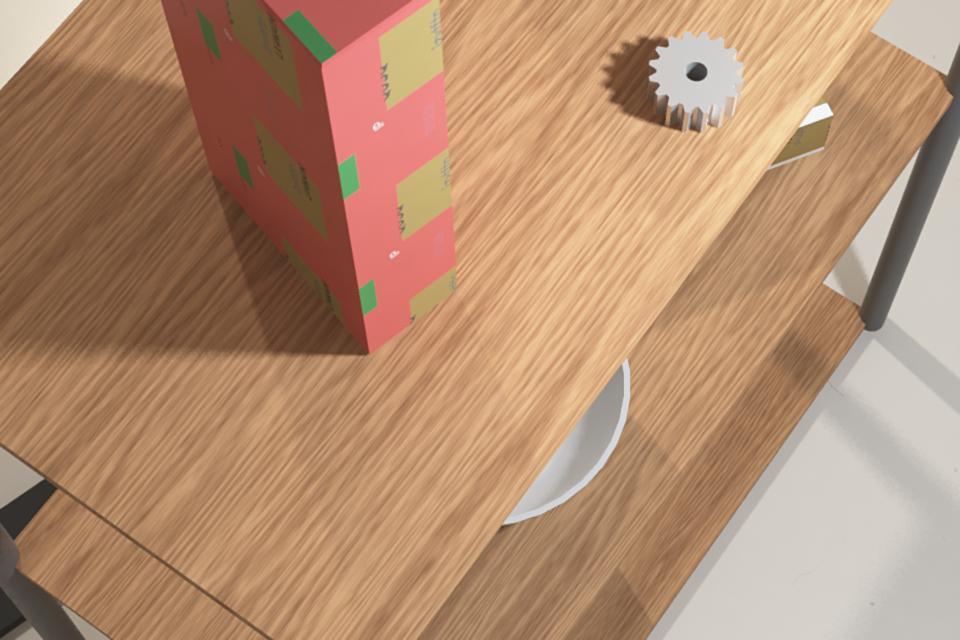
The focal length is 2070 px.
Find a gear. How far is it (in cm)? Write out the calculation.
Pixel: (694, 81)
Edges: (647, 82), (742, 82)
Apparent size = 742 - 647 = 95 px
Real size ~ 3.4 cm
Distance from the camera = focal length * real size / apparent size = 2070 * 3.4 / 95 = 74.1 cm
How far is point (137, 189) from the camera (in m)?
0.74
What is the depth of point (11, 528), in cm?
132.2
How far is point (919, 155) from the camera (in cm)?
116.7
